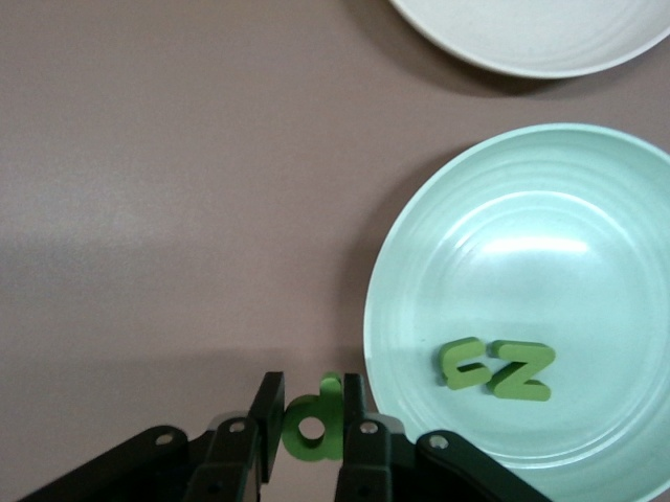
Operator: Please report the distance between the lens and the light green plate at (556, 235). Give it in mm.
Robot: Its depth is about 217 millimetres.
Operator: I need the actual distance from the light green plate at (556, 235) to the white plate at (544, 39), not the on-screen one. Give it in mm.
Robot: Close to 105 millimetres.
